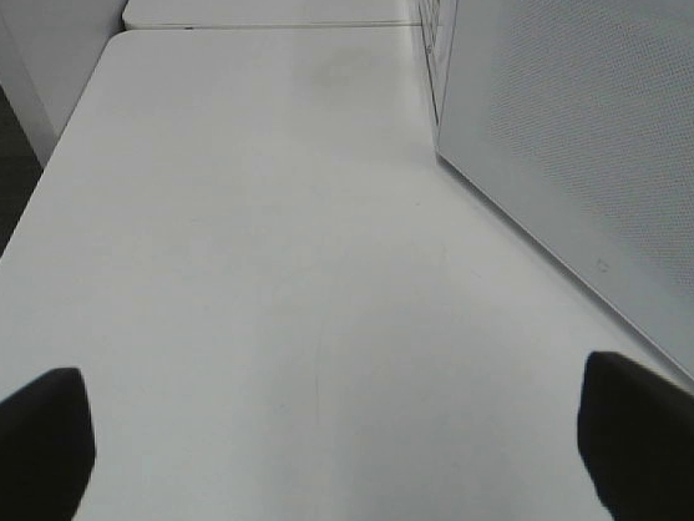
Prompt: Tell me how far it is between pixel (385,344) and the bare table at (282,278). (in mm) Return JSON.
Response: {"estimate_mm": 95}

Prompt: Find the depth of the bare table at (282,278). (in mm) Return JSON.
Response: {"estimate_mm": 461}

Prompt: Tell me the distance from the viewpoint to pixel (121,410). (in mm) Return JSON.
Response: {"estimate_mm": 389}

